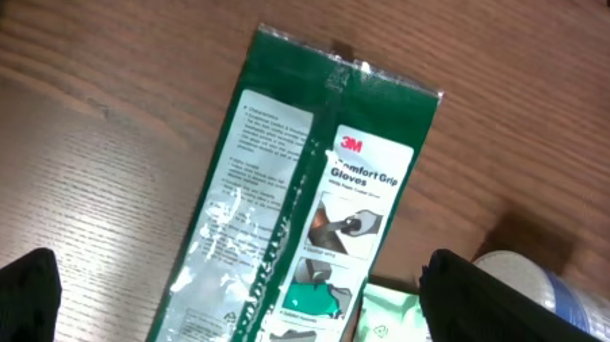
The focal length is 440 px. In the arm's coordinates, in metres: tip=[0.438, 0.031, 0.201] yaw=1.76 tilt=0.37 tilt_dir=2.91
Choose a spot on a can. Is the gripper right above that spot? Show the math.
Can: pixel (580, 307)
Where the gripper would land: (191, 131)
Error right in the image: about 0.249 m
Error up in the image: about -0.112 m
Image right, in the arm's axes = (cos(yaw), sin(yaw)) = (cos(1.76), sin(1.76)) = (-0.188, 0.982)
Image up, in the arm's axes = (-sin(yaw), cos(yaw)) = (-0.982, -0.188)
Move = error right * image right + error up * image up = 0.249 * (-0.188, 0.982) + (-0.112) * (-0.982, -0.188) = (0.063, 0.266) m
Goal = tip + move = (0.438, 0.031) + (0.063, 0.266) = (0.501, 0.297) m
Distance to move = sqrt(0.063^2 + 0.266^2) = 0.273 m
Lined up (within 0.02 m)? 0.273 >= 0.02, so no
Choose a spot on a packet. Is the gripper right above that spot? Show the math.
Packet: pixel (327, 119)
Where the gripper would land: (191, 131)
Error right in the image: about 0.091 m
Error up in the image: about 0.009 m
Image right, in the arm's axes = (cos(yaw), sin(yaw)) = (cos(1.76), sin(1.76)) = (-0.188, 0.982)
Image up, in the arm's axes = (-sin(yaw), cos(yaw)) = (-0.982, -0.188)
Move = error right * image right + error up * image up = 0.091 * (-0.188, 0.982) + 0.009 * (-0.982, -0.188) = (-0.026, 0.088) m
Goal = tip + move = (0.438, 0.031) + (-0.026, 0.088) = (0.412, 0.119) m
Distance to move = sqrt((-0.026)^2 + 0.088^2) = 0.092 m
Lined up (within 0.02 m)? 0.092 >= 0.02, so no
